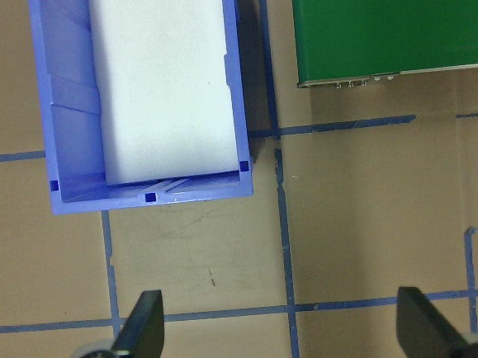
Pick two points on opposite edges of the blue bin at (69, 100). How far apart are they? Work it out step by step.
Real size: about 20.3 cm
Edge pixels: (39, 89), (239, 70)
Size in the image = sqrt((239 - 39)^2 + (89 - 70)^2) = 201 px
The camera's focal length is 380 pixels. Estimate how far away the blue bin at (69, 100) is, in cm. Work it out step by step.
Distance from the camera = focal length * real size / size in the image = 380 * 20.3 / 201 = 38.4 cm
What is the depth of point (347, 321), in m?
0.52
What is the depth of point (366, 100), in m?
0.50
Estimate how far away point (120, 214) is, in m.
0.52
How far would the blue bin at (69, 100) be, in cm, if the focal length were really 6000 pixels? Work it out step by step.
Distance from the camera = focal length * real size / size in the image = 6000 * 20.3 / 201 = 606.0 cm
